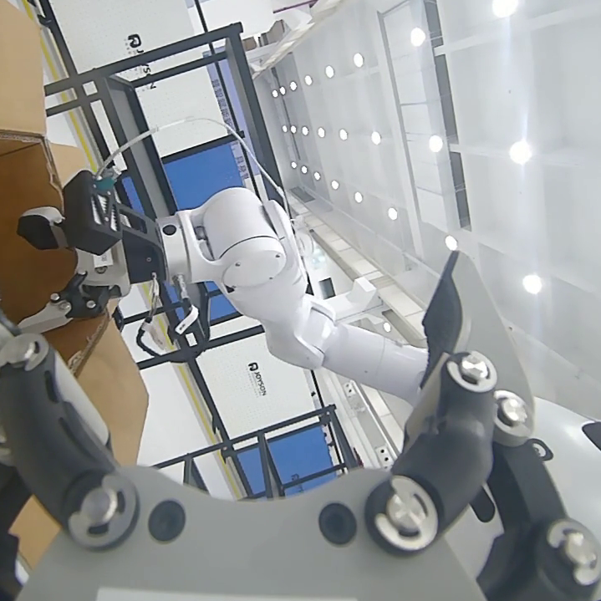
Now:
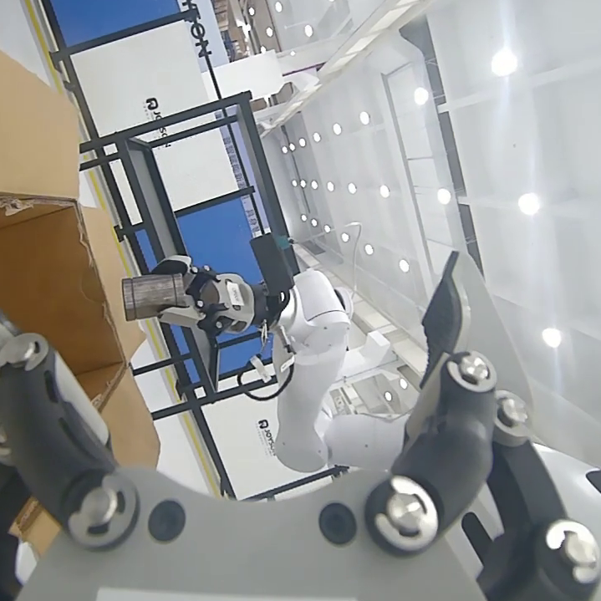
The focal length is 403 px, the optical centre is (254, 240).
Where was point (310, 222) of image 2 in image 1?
[300, 169]
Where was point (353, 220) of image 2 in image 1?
[344, 167]
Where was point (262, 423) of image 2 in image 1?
[252, 365]
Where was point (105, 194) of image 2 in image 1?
[89, 138]
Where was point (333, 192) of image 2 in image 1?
[324, 138]
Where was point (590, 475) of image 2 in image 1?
[586, 427]
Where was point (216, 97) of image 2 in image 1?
[202, 31]
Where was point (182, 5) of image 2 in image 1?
out of view
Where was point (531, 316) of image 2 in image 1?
[513, 263]
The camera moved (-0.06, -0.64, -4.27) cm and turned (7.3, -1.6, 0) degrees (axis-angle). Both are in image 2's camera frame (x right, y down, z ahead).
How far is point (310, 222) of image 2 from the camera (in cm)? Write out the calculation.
Match in image 1: (300, 169)
Lens distortion: small
Corrected for the turn = (300, 169) rotated by (-7.3, 1.6, 0) degrees = (311, 221)
Shift in x = 311 - 310 = 1 px, too small to triangulate
Depth ~ 723.0 cm
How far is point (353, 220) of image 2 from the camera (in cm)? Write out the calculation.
Match in image 1: (344, 167)
Lens distortion: small
Corrected for the turn = (344, 167) rotated by (-7.3, 1.6, 0) degrees = (354, 219)
Shift in x = 354 - 353 = 1 px, too small to triangulate
Depth ~ 712.0 cm
